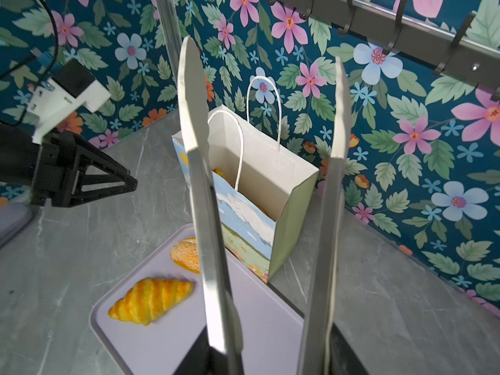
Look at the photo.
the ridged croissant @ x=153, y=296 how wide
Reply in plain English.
It measures about 3.0 inches.
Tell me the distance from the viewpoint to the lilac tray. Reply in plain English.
The depth is 17.2 inches.
